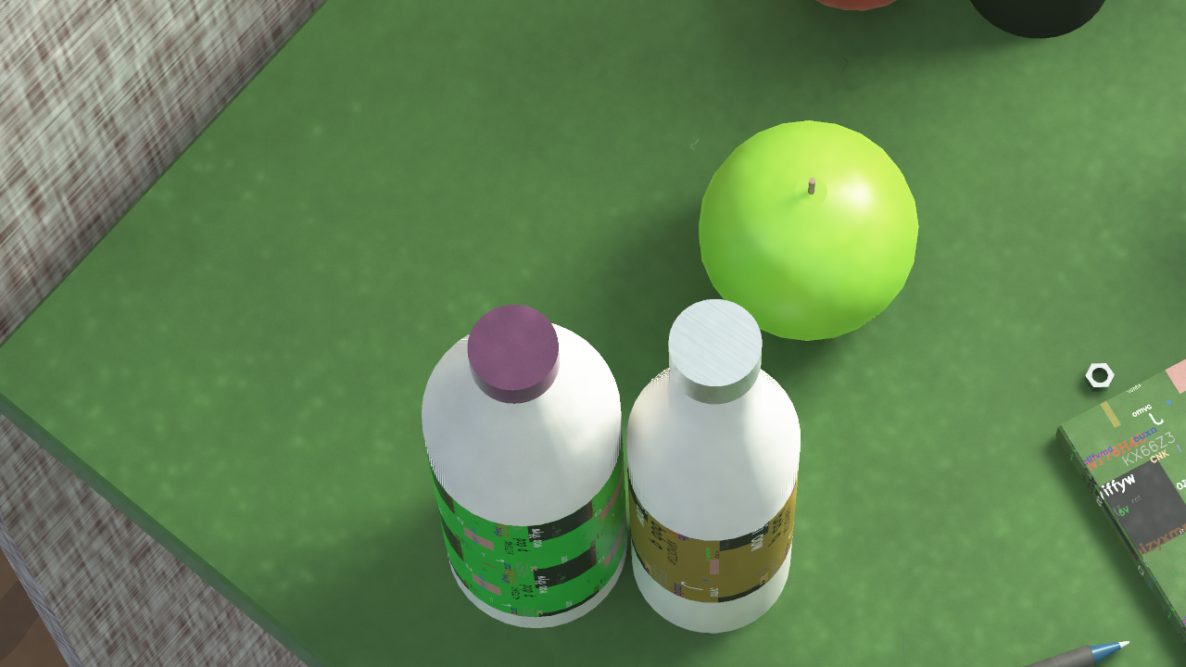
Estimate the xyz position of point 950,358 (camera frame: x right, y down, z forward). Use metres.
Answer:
(0.138, 0.009, 1.447)

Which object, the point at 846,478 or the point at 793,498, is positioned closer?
the point at 793,498

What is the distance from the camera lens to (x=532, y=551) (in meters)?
1.322

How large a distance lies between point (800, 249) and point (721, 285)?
0.133 ft

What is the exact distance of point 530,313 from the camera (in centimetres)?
123.1

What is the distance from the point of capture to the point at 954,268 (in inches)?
57.47

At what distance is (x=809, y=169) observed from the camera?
4.571 ft

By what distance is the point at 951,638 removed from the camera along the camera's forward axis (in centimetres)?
140.7

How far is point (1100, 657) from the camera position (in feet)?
4.582

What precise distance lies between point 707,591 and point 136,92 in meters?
0.308

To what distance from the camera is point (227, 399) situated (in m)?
1.448

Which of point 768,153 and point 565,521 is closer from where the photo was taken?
point 565,521

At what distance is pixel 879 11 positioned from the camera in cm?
149.9

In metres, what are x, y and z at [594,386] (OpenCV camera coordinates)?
(0.000, 0.018, 1.272)

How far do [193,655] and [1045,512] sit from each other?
27.74 inches

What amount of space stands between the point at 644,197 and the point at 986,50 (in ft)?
0.491
